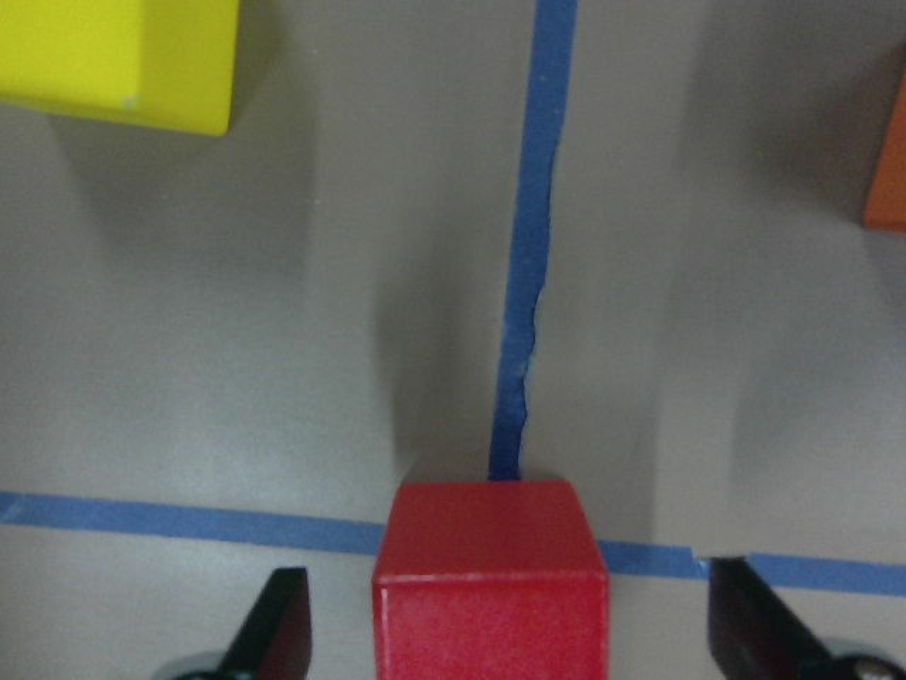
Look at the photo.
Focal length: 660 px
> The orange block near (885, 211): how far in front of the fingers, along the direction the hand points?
Estimated 0.2 inches.
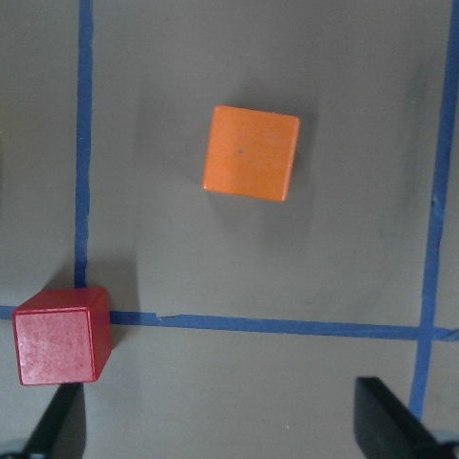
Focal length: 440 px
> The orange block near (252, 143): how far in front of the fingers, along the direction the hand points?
Estimated 3.9 inches.
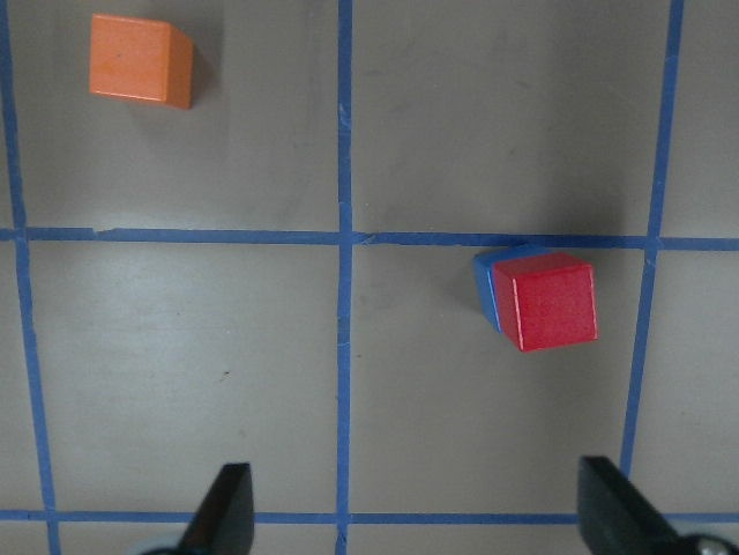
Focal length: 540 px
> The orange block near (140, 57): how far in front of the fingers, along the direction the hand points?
Estimated 7.5 inches.
